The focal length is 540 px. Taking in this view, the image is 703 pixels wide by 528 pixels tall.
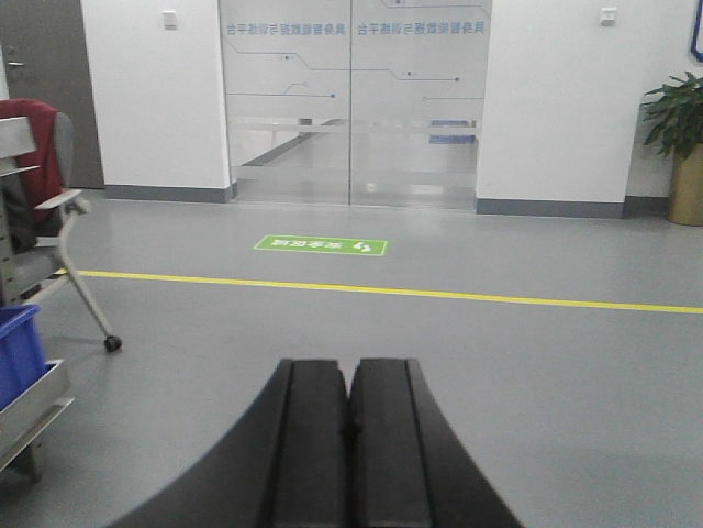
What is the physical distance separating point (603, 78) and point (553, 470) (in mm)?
2990

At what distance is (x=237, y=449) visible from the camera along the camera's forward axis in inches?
3.56

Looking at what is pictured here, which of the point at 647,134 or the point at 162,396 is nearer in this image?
the point at 162,396

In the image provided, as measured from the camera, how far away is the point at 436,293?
102.99 inches

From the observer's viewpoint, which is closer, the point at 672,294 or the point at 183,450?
the point at 183,450

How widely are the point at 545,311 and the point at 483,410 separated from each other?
88.4 centimetres

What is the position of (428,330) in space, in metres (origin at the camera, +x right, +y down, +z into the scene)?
(0.364, 0.373, 2.226)

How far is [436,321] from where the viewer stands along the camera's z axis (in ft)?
7.582

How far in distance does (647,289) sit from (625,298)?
0.193 meters

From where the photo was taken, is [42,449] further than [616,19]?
No

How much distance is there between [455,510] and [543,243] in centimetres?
350.6

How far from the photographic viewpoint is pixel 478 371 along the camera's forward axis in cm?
193.7

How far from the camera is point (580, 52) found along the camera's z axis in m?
3.610

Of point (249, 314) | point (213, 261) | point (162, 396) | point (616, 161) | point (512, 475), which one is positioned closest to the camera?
point (512, 475)

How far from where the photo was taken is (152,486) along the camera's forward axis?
1.345 meters

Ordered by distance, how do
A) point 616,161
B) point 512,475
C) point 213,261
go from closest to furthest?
point 512,475 → point 213,261 → point 616,161

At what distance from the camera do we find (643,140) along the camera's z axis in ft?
12.346

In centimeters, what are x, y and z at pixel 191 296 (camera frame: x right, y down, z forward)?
(-70.0, 26.8, 256.6)

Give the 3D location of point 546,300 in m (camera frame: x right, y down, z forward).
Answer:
(0.953, 0.283, 2.523)

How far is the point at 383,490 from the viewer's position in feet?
0.268

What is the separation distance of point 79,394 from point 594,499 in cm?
153.8

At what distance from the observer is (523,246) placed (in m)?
3.309

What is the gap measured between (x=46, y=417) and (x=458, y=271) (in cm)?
206.0
